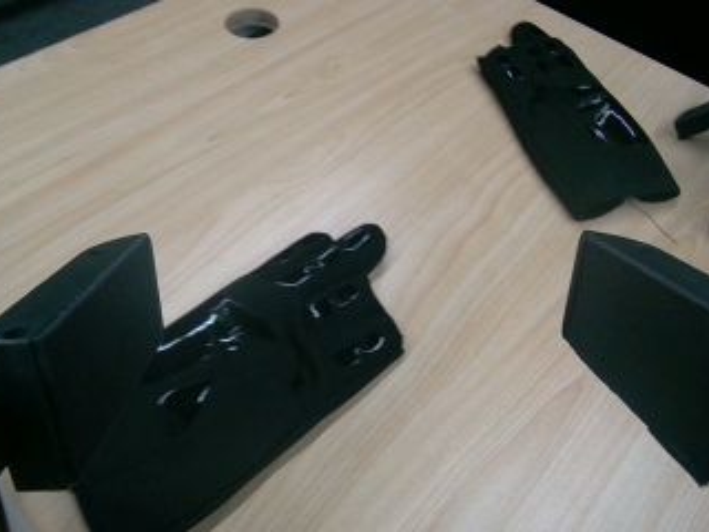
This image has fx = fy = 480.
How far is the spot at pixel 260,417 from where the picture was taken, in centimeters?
It's roughly 24 cm from the lens.
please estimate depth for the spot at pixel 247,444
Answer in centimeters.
It's roughly 23 cm from the lens.
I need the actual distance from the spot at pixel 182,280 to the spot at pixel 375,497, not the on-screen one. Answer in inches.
7 in
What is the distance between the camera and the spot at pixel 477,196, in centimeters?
About 35 cm from the camera.
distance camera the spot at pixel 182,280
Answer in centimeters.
Roughly 29 cm from the viewpoint.
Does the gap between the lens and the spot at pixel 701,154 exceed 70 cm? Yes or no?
No.
